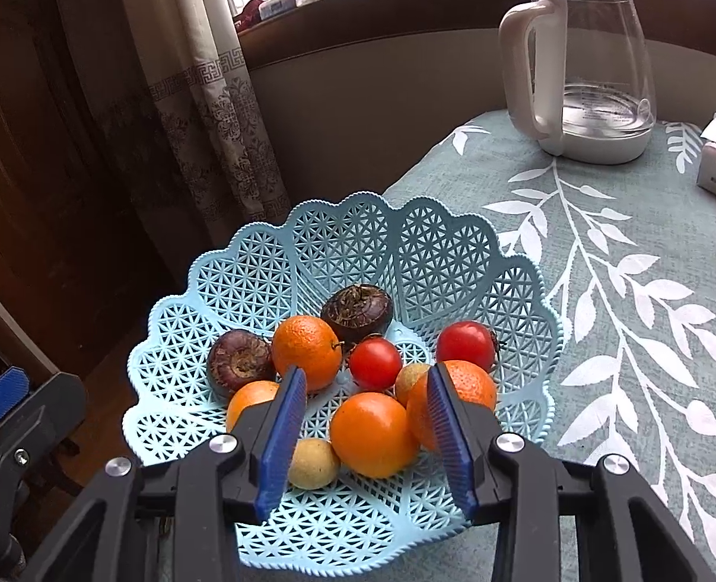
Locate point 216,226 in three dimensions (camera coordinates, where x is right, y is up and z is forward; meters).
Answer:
(-0.428, 0.191, 1.035)

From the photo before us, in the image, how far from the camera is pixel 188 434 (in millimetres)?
165

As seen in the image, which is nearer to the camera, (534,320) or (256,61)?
(534,320)

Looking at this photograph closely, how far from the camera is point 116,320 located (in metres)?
1.429

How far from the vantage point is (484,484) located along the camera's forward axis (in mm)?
68

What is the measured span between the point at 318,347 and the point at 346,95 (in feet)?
2.191

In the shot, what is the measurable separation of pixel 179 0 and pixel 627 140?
2.863 feet

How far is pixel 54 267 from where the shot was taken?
1.125 meters

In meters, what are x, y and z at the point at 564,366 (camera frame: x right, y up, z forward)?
(0.112, -0.042, 0.173)

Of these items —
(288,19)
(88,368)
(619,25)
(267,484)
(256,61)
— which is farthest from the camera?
(88,368)

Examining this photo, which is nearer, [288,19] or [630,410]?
[630,410]

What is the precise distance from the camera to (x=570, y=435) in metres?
0.147

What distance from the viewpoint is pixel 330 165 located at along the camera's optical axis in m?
0.855

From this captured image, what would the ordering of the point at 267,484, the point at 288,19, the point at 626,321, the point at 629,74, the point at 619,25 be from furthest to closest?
the point at 288,19
the point at 629,74
the point at 619,25
the point at 626,321
the point at 267,484

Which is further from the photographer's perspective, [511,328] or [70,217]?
[70,217]

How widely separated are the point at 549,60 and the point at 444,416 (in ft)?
1.051

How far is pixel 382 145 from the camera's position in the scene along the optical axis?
724 mm

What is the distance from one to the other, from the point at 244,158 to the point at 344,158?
245 millimetres

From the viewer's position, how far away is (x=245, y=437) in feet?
0.277

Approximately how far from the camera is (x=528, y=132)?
29.0 centimetres

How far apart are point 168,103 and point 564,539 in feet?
3.538

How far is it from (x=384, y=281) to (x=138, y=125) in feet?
3.970

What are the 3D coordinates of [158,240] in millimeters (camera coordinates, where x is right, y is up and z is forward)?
(-844, 207, 1370)
